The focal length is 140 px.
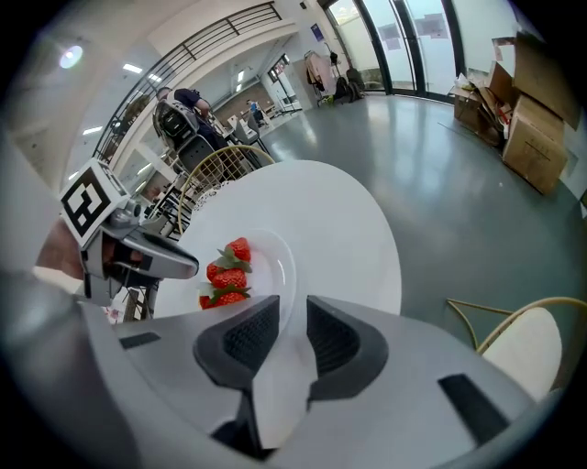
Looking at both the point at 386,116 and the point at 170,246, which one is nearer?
the point at 170,246

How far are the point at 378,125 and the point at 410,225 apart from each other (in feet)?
5.433

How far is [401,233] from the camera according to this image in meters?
0.677

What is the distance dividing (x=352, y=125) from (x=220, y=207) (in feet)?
7.511

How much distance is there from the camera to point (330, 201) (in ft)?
0.575

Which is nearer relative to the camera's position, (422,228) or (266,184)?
(266,184)

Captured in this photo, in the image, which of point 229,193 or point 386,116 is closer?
point 229,193

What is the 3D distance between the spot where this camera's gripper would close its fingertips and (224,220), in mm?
230

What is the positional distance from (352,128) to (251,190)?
84.52 inches

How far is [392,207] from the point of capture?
0.775 m

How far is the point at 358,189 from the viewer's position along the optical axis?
0.541 feet

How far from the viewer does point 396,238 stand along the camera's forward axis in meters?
0.673

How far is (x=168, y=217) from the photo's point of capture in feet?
4.488

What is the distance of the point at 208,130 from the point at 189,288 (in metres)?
1.235

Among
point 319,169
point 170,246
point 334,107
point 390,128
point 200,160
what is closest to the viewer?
point 170,246

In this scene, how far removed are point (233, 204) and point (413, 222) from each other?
3.001 ft

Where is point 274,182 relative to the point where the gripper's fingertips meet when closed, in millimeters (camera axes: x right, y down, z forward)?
(-28, -143, 144)

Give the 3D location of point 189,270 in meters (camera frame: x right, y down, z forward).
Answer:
(-0.131, 0.051, 0.148)

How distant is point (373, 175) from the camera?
3.345ft

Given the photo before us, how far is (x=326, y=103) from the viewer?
9.106 ft

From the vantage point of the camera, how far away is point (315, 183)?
7.87 inches

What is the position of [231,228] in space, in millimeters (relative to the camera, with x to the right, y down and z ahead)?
(-117, -4, 250)

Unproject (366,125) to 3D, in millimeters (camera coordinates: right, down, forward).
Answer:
(1029, -1476, 1534)

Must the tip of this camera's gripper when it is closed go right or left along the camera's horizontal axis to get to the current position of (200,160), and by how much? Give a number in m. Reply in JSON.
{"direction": "left", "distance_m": 0.765}

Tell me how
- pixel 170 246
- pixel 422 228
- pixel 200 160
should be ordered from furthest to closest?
pixel 200 160
pixel 422 228
pixel 170 246

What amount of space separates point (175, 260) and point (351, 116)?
2848 millimetres
